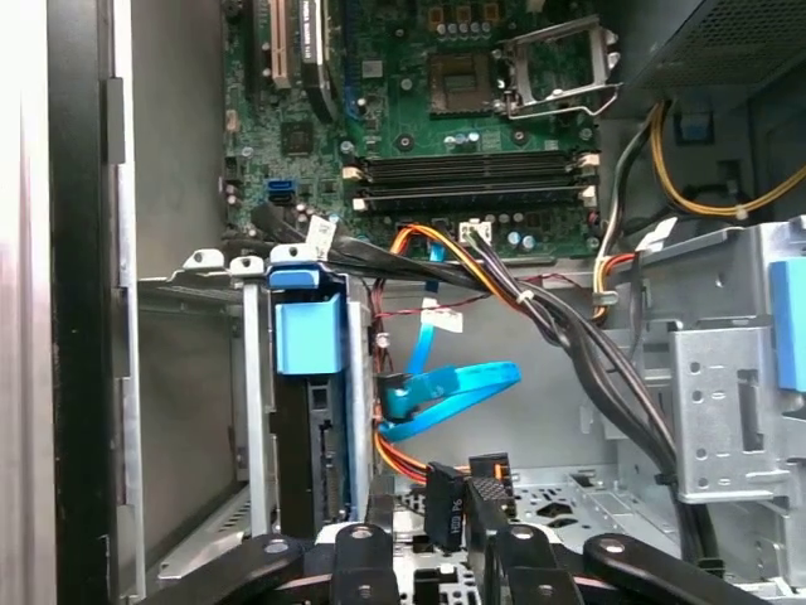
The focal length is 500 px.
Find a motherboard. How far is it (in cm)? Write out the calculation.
Position in the image: (373, 122)
Endpoints: (226, 130), (595, 130)
Span in the image = 595 - 226 = 369 px
Actual span ≈ 24.2 cm
Distance = focal length × actual span / span in the image = 500 × 24.2 / 369 = 32.8 cm
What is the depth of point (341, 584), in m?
0.089
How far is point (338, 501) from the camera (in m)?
0.190
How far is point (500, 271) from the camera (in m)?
0.269
